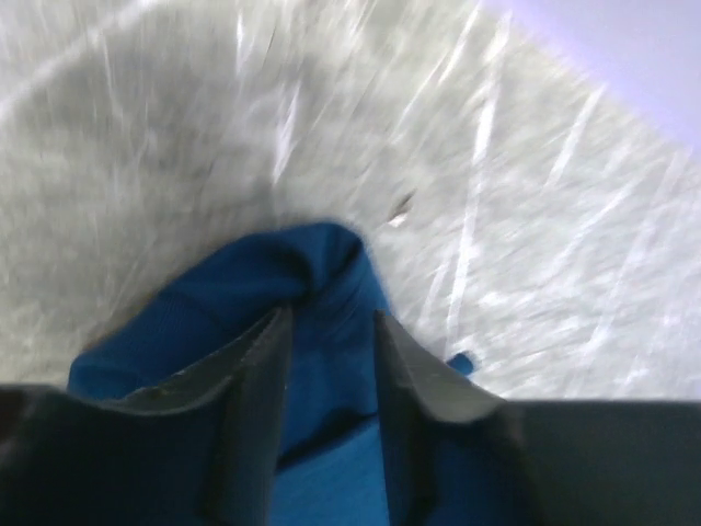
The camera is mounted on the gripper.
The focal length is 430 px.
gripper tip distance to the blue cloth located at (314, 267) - 0.018 m
